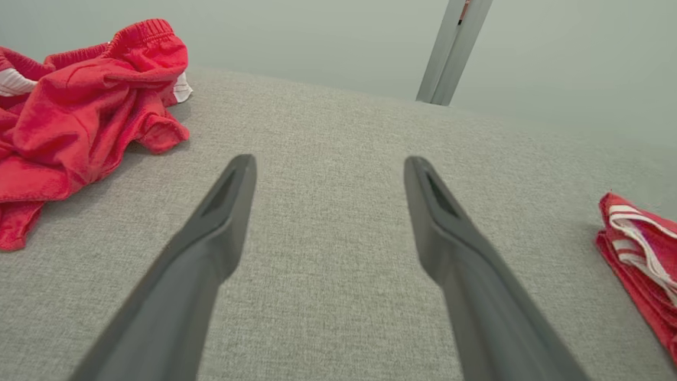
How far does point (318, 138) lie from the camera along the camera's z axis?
1.115 feet

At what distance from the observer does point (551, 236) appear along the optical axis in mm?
296

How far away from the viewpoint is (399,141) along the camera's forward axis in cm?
36.3

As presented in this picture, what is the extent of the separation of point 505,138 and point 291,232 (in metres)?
0.29

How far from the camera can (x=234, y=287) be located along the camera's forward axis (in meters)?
0.21

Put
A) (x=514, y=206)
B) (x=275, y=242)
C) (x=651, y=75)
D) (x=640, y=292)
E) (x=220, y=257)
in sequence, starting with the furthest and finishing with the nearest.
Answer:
(x=651, y=75) > (x=514, y=206) > (x=640, y=292) > (x=275, y=242) > (x=220, y=257)

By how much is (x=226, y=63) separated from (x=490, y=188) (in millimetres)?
592

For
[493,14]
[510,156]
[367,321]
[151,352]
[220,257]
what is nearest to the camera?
[151,352]

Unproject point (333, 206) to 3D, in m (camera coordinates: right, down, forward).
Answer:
(-0.004, 0.011, 0.274)

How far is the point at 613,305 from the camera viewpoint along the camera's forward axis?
25.7 centimetres

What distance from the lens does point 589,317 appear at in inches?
9.69

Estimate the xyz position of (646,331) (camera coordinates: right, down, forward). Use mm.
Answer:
(194, 88, 247)

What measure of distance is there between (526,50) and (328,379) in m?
0.74

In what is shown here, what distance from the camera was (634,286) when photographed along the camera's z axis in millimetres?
270

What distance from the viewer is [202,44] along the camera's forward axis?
0.70 metres

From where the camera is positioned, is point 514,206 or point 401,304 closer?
point 401,304

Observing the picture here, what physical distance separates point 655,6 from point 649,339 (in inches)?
28.39

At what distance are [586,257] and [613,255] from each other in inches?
0.83

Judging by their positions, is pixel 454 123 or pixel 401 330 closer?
pixel 401 330

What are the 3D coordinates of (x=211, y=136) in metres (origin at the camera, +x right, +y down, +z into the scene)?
(-0.110, -0.047, 0.312)

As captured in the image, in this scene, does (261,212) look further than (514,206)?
No

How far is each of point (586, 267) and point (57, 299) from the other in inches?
13.16

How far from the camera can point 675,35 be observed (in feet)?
2.29
